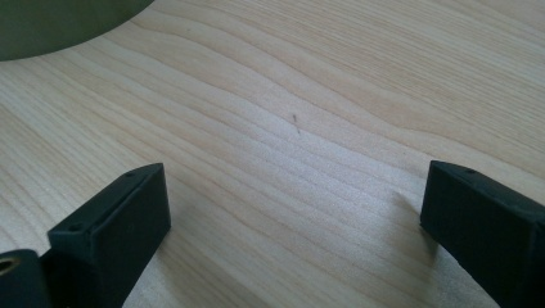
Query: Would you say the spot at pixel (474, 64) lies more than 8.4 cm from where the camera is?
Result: Yes
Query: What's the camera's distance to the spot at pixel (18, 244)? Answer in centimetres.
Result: 9.5 cm
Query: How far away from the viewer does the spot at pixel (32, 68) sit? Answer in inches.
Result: 5.2 in
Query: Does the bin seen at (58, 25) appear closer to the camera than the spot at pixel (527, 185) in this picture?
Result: No
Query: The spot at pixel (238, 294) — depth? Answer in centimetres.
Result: 8.8 cm
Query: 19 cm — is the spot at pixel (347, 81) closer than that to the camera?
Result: Yes
